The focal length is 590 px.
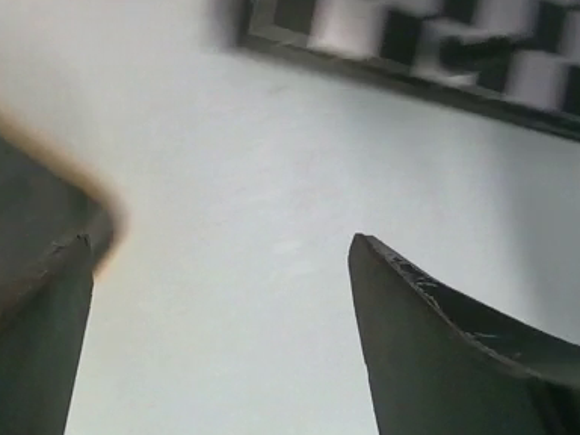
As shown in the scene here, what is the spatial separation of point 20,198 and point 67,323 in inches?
8.09

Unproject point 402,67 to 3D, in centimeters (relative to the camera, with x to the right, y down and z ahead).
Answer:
(6.8, -9.2, 36.1)

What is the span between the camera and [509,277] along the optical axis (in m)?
0.442

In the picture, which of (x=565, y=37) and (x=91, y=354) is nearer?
(x=91, y=354)

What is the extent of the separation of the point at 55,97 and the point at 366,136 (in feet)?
0.630

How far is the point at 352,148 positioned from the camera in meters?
0.379

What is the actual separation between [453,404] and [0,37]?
29.6 cm

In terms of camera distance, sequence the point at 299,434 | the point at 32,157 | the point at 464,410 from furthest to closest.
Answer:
the point at 299,434
the point at 32,157
the point at 464,410

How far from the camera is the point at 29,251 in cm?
31.0

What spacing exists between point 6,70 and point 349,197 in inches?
8.57

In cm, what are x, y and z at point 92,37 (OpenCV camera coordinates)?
(-10.9, -10.0, 30.9)

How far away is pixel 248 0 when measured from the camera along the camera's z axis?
32.0cm

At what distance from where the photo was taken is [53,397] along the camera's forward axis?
0.383 ft

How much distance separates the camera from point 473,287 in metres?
0.431

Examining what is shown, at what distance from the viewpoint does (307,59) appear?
1.109 feet

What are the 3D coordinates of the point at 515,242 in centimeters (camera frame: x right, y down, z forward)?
(15.9, 1.6, 43.9)

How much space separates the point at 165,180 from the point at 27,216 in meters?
0.078

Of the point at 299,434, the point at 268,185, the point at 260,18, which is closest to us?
the point at 260,18

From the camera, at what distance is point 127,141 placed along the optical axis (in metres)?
0.325

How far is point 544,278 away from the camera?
0.454m

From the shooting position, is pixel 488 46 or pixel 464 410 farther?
pixel 488 46

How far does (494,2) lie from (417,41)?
0.204 ft

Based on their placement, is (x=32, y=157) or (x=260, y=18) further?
(x=260, y=18)
